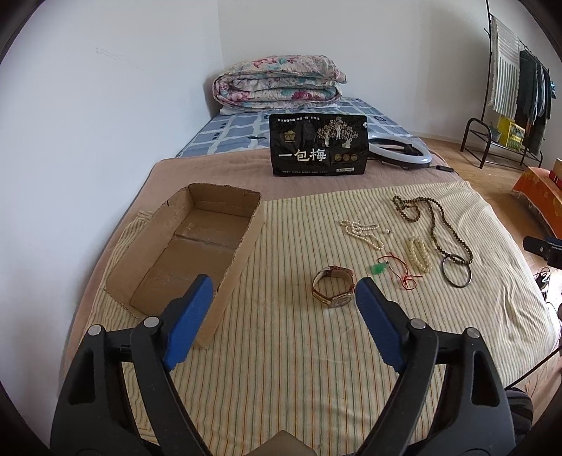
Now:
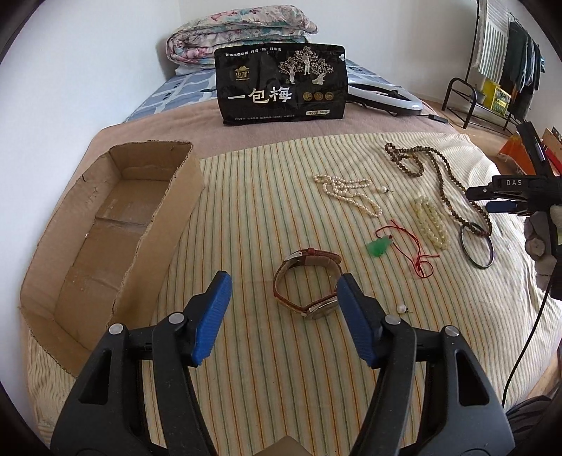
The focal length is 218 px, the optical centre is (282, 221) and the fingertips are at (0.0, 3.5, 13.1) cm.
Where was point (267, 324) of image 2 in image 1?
[306, 309]
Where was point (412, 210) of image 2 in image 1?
[406, 245]
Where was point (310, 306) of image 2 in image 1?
[333, 297]
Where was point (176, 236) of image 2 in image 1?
[248, 255]
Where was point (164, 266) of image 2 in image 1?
[240, 273]
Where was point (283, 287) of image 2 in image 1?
[317, 287]
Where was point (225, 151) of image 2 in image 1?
[277, 197]
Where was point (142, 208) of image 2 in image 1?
[218, 233]
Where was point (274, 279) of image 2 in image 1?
[312, 282]
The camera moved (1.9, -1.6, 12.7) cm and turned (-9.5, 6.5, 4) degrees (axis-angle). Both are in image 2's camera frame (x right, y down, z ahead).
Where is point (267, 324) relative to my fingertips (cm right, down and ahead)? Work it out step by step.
Same point in image 1: (306, 309)
Lens distortion: small
Without the rotation = (306, 309) rotated by (9.5, -6.5, -4) degrees = (285, 268)
Shift in y = 268 - 324 = -56 px
Pixels from centre = 268 - 221 = 47 px
Depth = (focal length * move down - pixels from centre * move ahead) / shift = (218 * (-1.6) - 47 * 12.7) / (-56) = (-348.8 - 596.9) / (-56) = -945.7 / (-56) = 16.9 cm
Right of the camera: about -1.2 cm
Down from the camera: about 8.8 cm
Offset = (right, down, depth) - fingertips = (-1.2, 8.8, 16.9) - (0.0, 3.5, 13.1) = (-1.2, 5.3, 3.8) cm
Would closing now pinch that exact spot? no
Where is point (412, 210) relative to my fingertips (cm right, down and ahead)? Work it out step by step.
Same point in image 1: (406, 245)
Lens distortion: too large to triangulate
Estimated depth: about 23.1 cm
Right of the camera: about 16.0 cm
Down from the camera: about -1.4 cm
Offset = (right, down, depth) - fingertips = (16.0, -1.4, 23.1) - (0.0, 3.5, 13.1) = (16.0, -4.9, 10.0) cm
Would closing now pinch that exact spot? no
